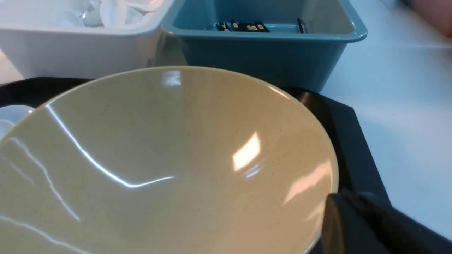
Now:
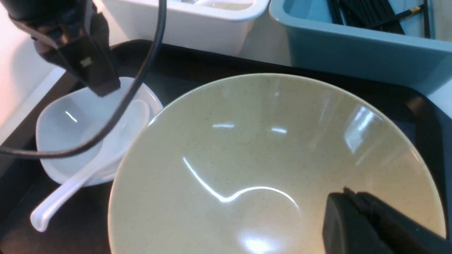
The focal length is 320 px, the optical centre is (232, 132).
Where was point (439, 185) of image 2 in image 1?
[334, 148]
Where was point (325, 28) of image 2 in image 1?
[212, 34]
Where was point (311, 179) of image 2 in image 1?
[219, 164]
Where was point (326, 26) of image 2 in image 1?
[212, 32]
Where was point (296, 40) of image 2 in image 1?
[188, 50]
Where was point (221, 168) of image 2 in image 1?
[123, 167]
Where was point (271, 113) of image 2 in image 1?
[170, 106]
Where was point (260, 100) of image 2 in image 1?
[158, 94]
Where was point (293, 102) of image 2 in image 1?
[190, 92]
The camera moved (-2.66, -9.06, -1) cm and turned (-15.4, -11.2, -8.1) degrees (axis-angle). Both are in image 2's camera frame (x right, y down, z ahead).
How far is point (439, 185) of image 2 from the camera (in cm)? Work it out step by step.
Same point in image 1: (334, 148)
Lens distortion: small
Without the rotation = (334, 148) rotated by (15.4, 11.2, 8.1) degrees = (414, 79)
Parallax in y = 79 - 185 = -106 px
Pixels from centre = 79 - 132 = -53 px
Depth = (focal length · move down - pixels from centre · move ahead) / parallax = (320 · (-9.06) - (-53) · (-1)) / (-106) = (-2899.2 - 53) / (-106) = -2952.2 / (-106) = 27.9 cm
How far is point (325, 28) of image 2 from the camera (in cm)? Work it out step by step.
Same point in image 1: (212, 34)
Lens distortion: small
Without the rotation = (212, 34) rotated by (15.4, 11.2, 8.1) degrees = (299, -71)
Parallax in y = -71 - 28 = -99 px
Pixels from centre = -71 - 132 = -203 px
Depth = (focal length · move down - pixels from centre · move ahead) / parallax = (320 · (-9.06) - (-203) · (-1)) / (-99) = (-2899.2 - 203) / (-99) = -3102.2 / (-99) = 31.3 cm
